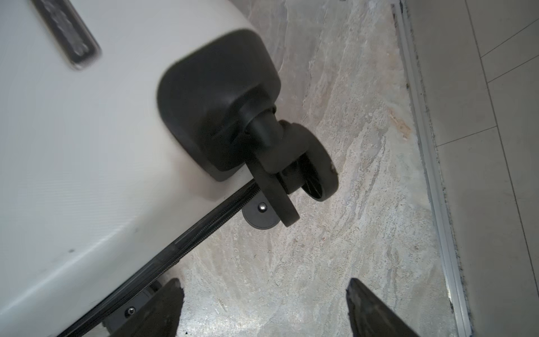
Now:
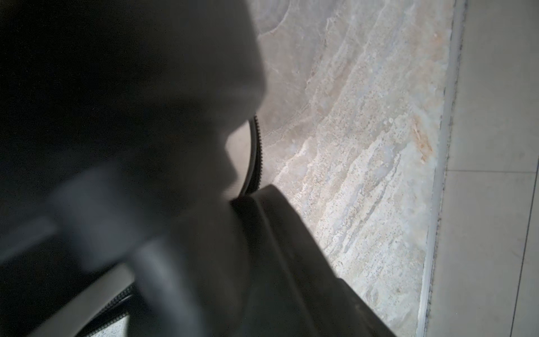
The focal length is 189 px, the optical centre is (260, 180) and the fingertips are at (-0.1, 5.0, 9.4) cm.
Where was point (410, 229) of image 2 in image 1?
[411, 192]
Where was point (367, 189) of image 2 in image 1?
[365, 166]
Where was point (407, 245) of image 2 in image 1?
[412, 207]
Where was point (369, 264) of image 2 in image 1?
[382, 226]
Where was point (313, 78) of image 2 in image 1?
[307, 98]
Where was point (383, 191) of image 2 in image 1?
[379, 166]
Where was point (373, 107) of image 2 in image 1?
[354, 108]
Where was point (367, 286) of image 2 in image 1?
[385, 246]
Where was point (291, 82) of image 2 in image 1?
[292, 104]
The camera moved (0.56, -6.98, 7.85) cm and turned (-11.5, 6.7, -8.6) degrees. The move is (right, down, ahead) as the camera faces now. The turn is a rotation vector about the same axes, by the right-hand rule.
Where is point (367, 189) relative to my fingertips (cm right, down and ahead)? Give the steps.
Match in image 1: (365, 166)
Lens distortion: small
With the camera's turn undone = (365, 166) rotated by (11.5, -6.7, 8.6) degrees = (344, 143)
Parallax in y = 143 - 189 = -46 px
Pixels from centre = 143 - 180 = -37 px
Depth = (focal length * move down - pixels from centre * move ahead) / parallax = (189 * (-6.98) - (-37) * 7.85) / (-46) = (-1319.22 - (-290.45)) / (-46) = -1028.77 / (-46) = 22.4 cm
Right of the camera ~ 12.8 cm
Down from the camera ~ 0.9 cm
Offset = (right, down, depth) - fingertips = (12.8, 0.9, 22.4) - (-0.1, 5.0, 9.4) = (12.9, -4.1, 13.0) cm
Would the fingertips close on that exact spot? no
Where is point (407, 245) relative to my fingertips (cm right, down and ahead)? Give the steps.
Match in image 1: (412, 207)
Lens distortion: small
With the camera's turn undone = (412, 207) rotated by (11.5, -6.7, 8.6) degrees = (374, 187)
Parallax in y = 187 - 245 = -58 px
Pixels from centre = 187 - 180 = 7 px
Depth = (focal length * move down - pixels from centre * move ahead) / parallax = (189 * (-6.98) - 7 * 7.85) / (-58) = (-1319.22 - 54.95) / (-58) = -1374.17 / (-58) = 23.7 cm
Right of the camera ~ 18.6 cm
Down from the camera ~ 7.6 cm
Offset = (right, down, depth) - fingertips = (18.6, 7.6, 23.7) - (-0.1, 5.0, 9.4) = (18.7, 2.6, 14.3) cm
Would the fingertips close on that exact spot? no
